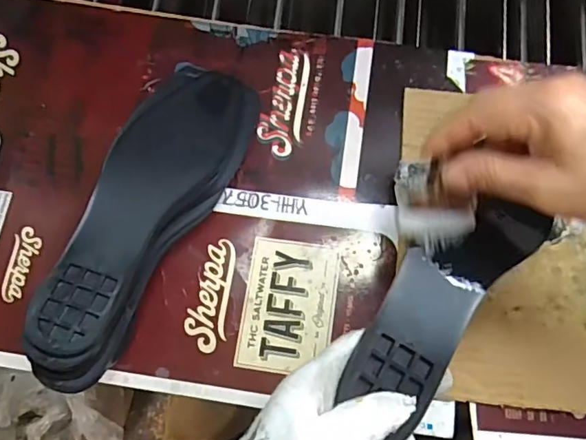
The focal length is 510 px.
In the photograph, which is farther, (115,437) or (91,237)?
(115,437)

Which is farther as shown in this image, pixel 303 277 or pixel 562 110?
pixel 303 277

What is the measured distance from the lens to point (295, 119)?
451mm

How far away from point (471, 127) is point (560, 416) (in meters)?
0.253

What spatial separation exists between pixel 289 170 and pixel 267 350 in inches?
5.98

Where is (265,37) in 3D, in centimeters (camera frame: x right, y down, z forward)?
(-2.6, -17.1, 47.5)

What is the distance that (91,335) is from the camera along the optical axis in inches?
13.18

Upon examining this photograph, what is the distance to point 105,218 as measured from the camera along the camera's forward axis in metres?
0.363

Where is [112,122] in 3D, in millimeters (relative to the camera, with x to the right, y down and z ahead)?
(-162, -87, 453)

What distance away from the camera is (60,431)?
946 millimetres

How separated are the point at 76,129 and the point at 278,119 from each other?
180 mm

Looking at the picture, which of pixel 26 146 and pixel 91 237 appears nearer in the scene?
pixel 91 237

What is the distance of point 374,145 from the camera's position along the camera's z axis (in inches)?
17.24

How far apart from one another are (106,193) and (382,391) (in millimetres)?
233

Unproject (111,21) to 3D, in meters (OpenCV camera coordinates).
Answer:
(-0.171, -0.187, 0.476)

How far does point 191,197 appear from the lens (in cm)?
38.5

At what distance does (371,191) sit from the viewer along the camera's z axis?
425 mm

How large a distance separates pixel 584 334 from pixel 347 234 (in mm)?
199

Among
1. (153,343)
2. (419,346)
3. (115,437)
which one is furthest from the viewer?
(115,437)

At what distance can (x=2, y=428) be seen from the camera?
3.043 ft

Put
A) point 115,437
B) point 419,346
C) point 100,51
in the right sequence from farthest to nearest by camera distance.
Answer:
point 115,437 → point 100,51 → point 419,346

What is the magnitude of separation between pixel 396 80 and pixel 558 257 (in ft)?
0.668

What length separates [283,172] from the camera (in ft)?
1.436
